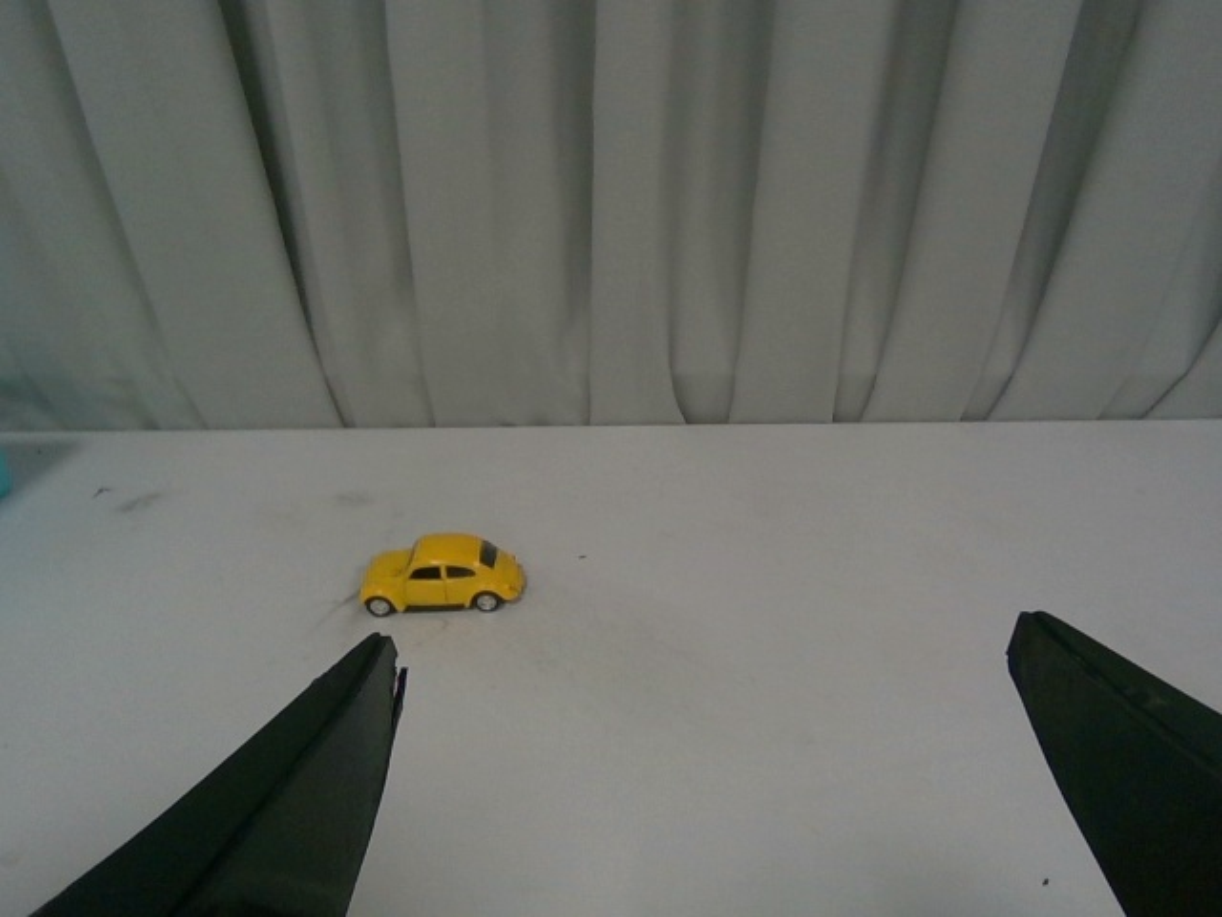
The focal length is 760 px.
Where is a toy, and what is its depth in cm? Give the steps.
Pixel: (447, 572)
Edges: (366, 577), (520, 569)
Size in the image = sqrt((520 - 366)^2 + (577 - 569)^2) = 154 px
Physical size ≈ 9.7 cm
Depth = focal length * physical size / size in the image = 760 * 9.7 / 154 = 47.9 cm
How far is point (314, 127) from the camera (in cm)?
52.8
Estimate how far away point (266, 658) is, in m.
0.46
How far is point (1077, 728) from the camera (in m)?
0.09
